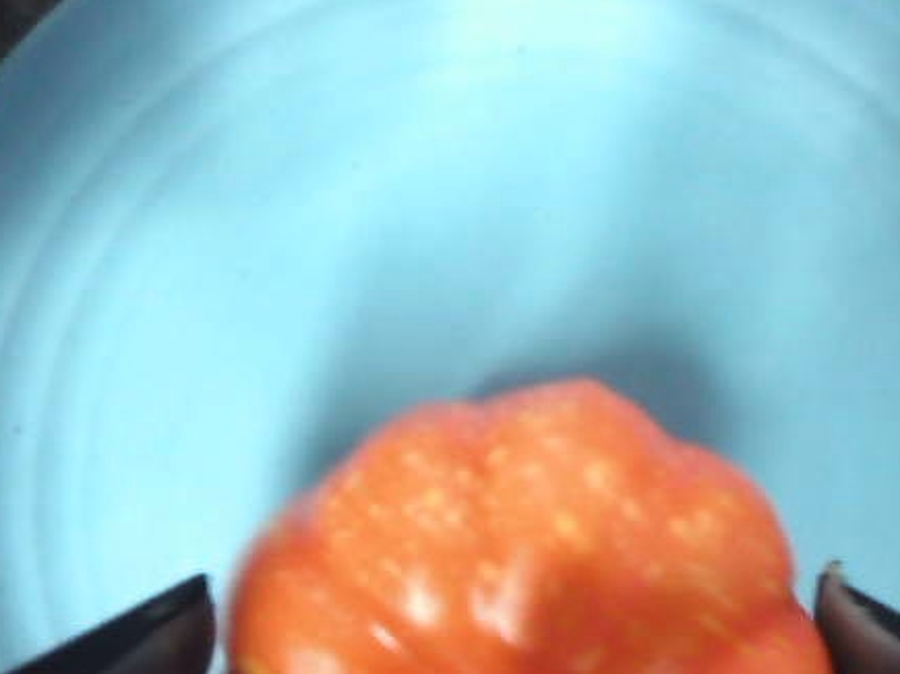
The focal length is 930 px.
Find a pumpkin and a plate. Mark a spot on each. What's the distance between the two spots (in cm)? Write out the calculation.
Pumpkin: pixel (534, 546), depth: about 10.7 cm
Plate: pixel (458, 176), depth: about 16.4 cm
Difference in the image plane: about 5.9 cm
Depth difference = 16.4 - 10.7 = 5.7 cm
Total distance = sqrt(difference in the image plane^2 + depth difference^2) = sqrt(5.9^2 + 5.7^2) = 8.2 cm
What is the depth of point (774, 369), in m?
0.162
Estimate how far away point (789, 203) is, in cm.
16.0
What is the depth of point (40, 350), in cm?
15.4
